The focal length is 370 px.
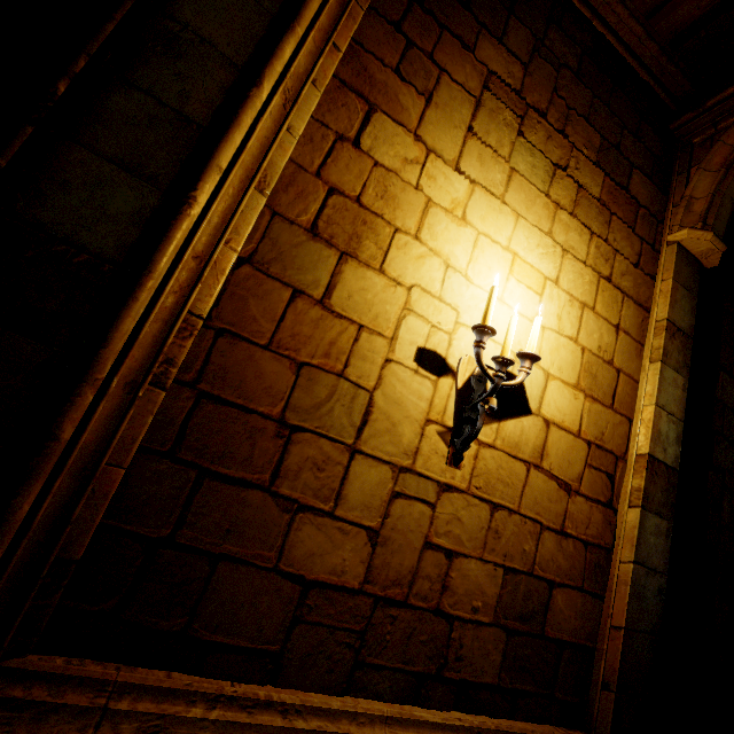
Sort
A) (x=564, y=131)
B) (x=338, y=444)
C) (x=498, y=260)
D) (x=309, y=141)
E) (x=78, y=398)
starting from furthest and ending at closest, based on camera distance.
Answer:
(x=564, y=131), (x=498, y=260), (x=309, y=141), (x=338, y=444), (x=78, y=398)

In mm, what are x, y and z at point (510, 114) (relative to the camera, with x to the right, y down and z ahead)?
(991, -1741, 2527)

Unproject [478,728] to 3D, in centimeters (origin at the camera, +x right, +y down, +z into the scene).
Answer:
(55, 179, 181)

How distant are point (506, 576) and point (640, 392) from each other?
1.70 meters

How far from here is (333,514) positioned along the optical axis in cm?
170

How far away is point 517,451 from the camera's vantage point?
86.0 inches

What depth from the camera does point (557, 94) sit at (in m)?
2.78

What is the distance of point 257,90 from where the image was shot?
1546mm

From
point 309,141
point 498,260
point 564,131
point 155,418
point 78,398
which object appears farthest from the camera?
point 564,131

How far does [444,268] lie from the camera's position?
2.14 metres

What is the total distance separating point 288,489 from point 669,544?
2628mm

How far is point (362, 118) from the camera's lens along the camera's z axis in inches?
80.3

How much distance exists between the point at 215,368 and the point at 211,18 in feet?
4.81

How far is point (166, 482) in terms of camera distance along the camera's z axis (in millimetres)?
1456

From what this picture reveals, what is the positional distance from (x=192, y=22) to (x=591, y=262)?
2699mm

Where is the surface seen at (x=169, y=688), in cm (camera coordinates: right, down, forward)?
(-72, 117, 134)

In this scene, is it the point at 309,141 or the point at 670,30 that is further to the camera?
the point at 670,30

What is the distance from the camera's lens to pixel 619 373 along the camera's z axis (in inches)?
104

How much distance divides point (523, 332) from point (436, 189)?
3.36ft

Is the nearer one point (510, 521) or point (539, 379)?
point (510, 521)

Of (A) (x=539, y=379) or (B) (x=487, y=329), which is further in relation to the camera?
(A) (x=539, y=379)

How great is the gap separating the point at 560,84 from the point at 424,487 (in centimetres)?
315

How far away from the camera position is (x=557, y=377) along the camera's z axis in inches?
94.4
